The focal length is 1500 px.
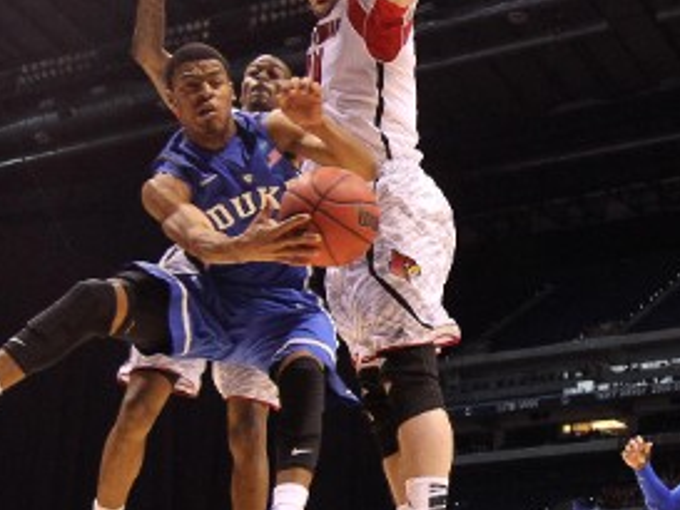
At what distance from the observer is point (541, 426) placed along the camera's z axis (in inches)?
1650

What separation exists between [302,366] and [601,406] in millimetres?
34985

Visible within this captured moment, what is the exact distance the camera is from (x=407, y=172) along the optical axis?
5144 mm

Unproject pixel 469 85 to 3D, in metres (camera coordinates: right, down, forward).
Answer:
(2.74, -3.60, 31.81)

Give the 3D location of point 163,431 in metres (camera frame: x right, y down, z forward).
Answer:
(-2.95, 2.98, 25.81)

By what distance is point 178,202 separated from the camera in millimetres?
5224

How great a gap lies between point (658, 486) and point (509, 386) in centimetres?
3268

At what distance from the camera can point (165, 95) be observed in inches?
222

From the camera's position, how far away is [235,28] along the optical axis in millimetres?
27331

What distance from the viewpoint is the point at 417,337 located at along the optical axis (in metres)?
4.94

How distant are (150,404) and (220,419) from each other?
21.2 meters

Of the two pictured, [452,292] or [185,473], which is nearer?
[185,473]

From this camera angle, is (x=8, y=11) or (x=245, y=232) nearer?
(x=245, y=232)

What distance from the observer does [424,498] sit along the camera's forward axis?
15.8ft

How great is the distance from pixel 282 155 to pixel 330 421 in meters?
22.4

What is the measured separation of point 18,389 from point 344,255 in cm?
1978

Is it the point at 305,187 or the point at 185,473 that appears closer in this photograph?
the point at 305,187

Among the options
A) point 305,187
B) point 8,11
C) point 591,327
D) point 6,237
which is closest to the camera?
point 305,187

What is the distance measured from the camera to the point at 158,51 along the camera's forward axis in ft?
20.1

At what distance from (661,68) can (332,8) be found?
2610cm

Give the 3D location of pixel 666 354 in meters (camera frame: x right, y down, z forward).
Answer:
(8.37, 2.57, 38.09)

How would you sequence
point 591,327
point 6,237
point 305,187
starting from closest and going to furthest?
1. point 305,187
2. point 6,237
3. point 591,327

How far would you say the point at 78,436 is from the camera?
24.7 meters
